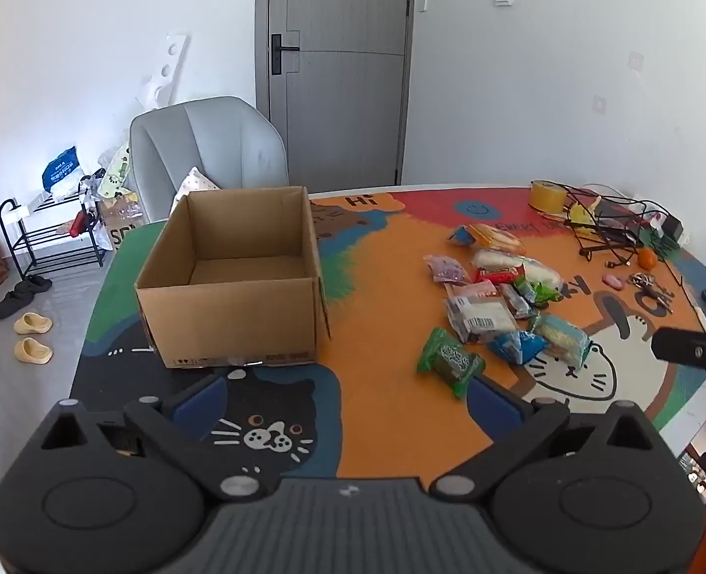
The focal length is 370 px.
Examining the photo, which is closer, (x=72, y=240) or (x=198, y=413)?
(x=198, y=413)

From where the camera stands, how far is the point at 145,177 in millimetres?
778

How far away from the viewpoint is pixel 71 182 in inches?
60.11

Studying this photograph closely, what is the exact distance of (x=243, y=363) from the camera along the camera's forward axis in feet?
1.097

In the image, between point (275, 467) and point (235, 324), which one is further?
point (235, 324)

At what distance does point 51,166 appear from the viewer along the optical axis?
4.637 feet

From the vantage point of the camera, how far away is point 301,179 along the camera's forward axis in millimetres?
2146

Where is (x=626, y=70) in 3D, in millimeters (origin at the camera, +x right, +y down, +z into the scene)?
(786, -624, 697)

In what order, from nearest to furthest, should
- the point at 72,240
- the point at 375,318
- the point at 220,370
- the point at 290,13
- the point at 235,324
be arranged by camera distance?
the point at 235,324 → the point at 220,370 → the point at 375,318 → the point at 290,13 → the point at 72,240

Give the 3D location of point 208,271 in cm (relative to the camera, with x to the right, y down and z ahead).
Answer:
(-18.7, -2.0, 45.3)

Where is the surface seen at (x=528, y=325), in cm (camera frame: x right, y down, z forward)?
(20.8, 4.5, 40.0)

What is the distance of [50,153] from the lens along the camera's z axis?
1485 millimetres

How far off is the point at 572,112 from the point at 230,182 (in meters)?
1.120

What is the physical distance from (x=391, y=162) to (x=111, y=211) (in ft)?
5.509

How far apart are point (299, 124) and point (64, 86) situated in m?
1.422

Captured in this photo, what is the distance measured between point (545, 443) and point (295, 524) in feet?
0.188

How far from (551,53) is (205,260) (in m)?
1.264

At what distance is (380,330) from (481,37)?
4.959 feet

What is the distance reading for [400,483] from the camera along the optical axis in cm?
5.9

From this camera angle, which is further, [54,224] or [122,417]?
[54,224]

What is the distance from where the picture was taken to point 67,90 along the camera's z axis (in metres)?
1.336

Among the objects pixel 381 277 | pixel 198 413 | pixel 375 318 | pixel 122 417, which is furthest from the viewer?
pixel 381 277

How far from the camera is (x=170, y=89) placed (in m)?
1.528
